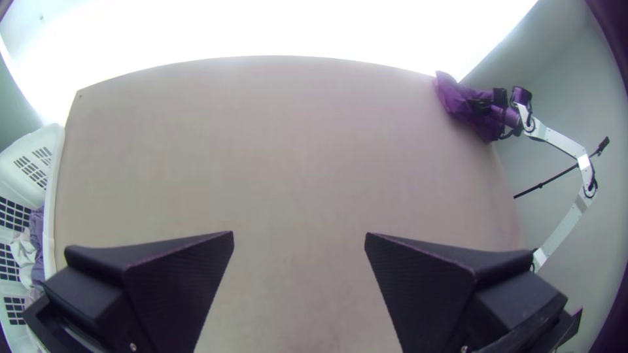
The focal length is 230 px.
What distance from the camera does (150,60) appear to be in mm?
432

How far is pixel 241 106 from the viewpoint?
362 mm

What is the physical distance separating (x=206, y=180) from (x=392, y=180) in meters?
0.313

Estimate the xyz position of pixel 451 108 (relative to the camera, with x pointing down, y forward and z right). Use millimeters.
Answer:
(-214, 532, 453)

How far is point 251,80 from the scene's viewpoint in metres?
0.390

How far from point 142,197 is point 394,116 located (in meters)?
0.502

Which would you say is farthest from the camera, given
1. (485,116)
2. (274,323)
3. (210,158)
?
(485,116)

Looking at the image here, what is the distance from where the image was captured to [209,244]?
83mm

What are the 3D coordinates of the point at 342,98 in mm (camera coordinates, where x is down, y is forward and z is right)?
(-168, 431, 90)

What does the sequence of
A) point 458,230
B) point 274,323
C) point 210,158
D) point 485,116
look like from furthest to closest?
point 485,116 > point 458,230 > point 210,158 > point 274,323

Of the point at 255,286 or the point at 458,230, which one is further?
the point at 458,230

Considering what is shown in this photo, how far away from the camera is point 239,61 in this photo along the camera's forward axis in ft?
1.314

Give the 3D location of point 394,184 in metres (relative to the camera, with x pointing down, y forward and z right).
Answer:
(0.006, 0.385, 0.176)

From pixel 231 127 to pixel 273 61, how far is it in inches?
7.56

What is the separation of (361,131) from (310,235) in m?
0.223

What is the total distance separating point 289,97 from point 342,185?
18.6 centimetres

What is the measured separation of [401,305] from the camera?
7.2 centimetres

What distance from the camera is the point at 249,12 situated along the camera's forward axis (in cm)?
48.1

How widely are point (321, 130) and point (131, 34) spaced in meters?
0.569

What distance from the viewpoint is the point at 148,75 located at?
0.338m

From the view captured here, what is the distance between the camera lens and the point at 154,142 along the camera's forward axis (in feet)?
0.979

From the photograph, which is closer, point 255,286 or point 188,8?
point 255,286

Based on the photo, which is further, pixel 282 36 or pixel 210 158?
pixel 282 36
